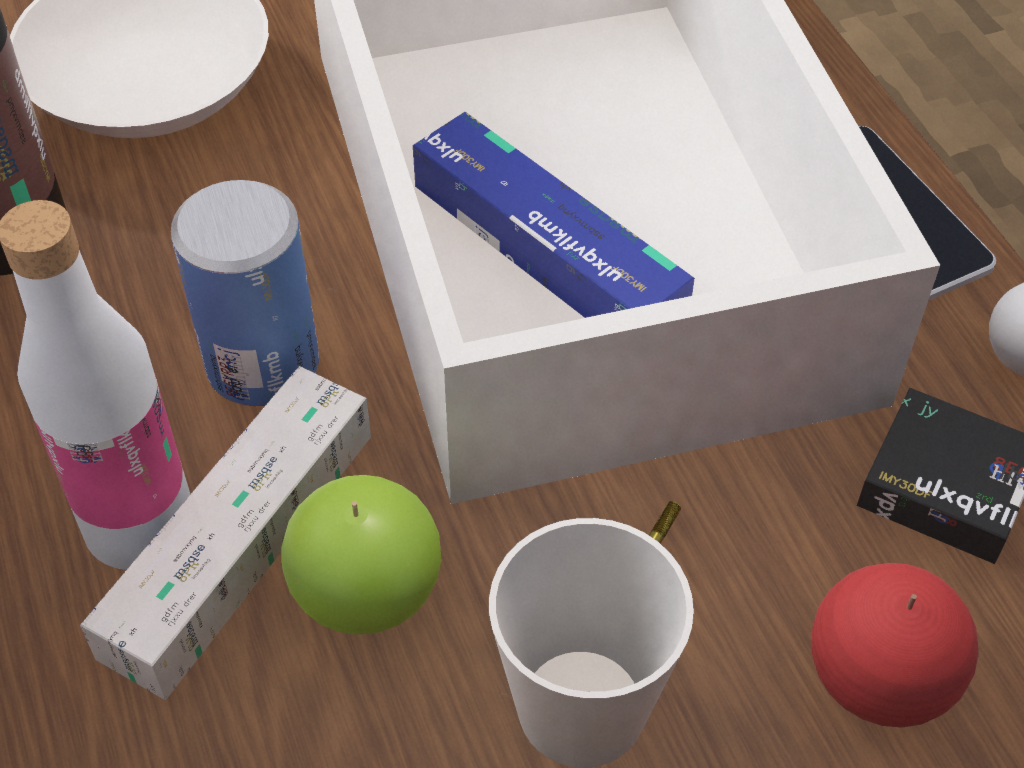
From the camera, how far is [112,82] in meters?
1.030

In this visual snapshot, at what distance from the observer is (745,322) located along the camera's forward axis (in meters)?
0.770

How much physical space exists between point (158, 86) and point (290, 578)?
1.407ft

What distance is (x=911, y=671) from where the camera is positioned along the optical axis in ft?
2.295

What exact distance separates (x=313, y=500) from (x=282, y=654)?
0.085m

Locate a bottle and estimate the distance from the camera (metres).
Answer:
(91, 391), 0.689 metres

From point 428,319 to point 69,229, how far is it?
0.617ft

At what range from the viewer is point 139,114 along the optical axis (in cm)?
101.1

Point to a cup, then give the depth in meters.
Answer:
(588, 635), 0.760 meters

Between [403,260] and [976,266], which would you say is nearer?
[403,260]

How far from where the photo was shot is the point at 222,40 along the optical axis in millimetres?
1043

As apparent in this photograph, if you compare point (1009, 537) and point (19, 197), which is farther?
point (19, 197)

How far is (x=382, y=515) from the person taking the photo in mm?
739

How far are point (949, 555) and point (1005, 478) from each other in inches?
1.99

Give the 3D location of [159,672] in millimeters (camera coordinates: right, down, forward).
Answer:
(-171, 140, 738)

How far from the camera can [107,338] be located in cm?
68.5

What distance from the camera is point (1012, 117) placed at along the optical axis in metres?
2.132

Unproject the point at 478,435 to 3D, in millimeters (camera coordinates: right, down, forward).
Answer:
(-17, 27, 785)
